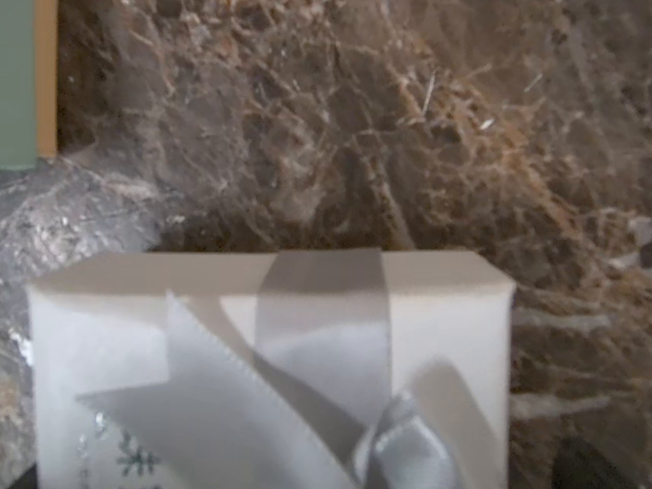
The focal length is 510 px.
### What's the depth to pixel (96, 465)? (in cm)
7.3 cm.

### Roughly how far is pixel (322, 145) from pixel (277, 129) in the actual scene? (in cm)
1.1 cm.

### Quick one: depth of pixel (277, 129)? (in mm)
109 mm.

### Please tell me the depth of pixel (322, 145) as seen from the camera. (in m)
0.109 m.

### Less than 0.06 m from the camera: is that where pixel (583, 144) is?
Nope.

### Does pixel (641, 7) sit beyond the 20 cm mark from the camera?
Nope.

